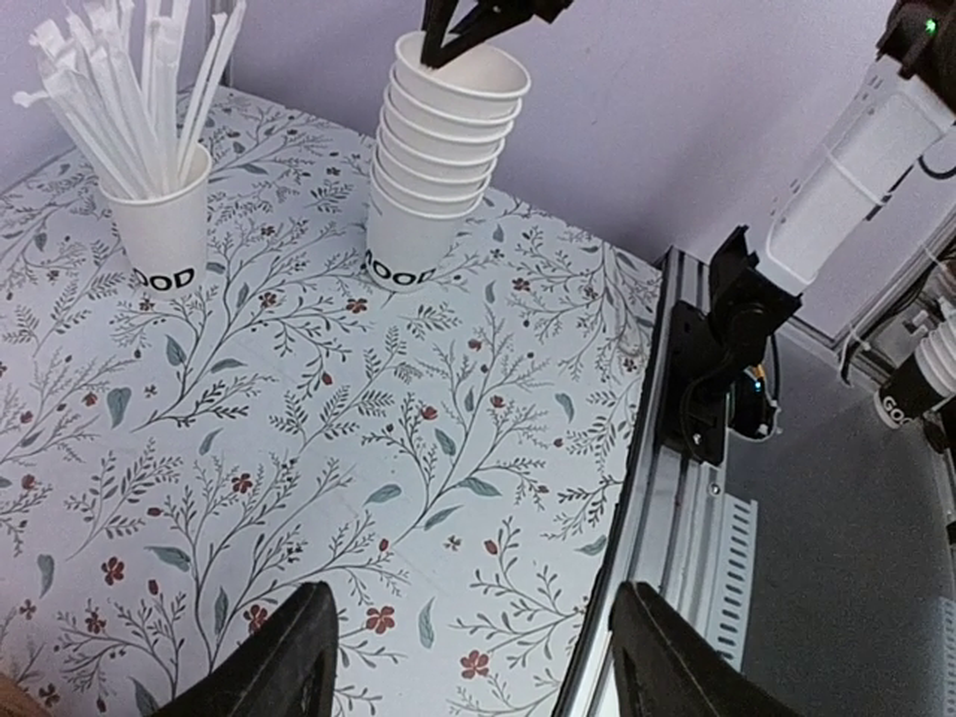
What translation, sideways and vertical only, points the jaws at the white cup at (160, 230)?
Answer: Left by 223 mm, up by 32 mm
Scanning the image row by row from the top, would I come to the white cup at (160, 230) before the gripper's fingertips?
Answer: Yes
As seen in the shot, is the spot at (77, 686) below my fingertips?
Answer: Yes
